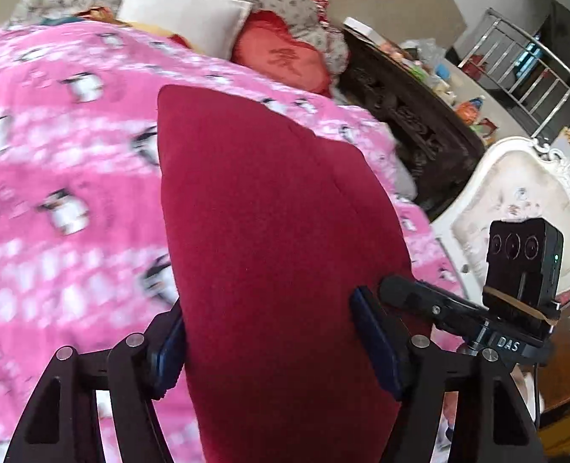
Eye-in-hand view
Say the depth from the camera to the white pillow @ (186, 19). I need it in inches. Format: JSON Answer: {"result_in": 20.5}
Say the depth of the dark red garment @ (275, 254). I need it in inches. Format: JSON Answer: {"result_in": 4.1}
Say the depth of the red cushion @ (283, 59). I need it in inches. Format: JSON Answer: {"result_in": 29.7}
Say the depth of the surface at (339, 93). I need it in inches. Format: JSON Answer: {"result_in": 43.0}
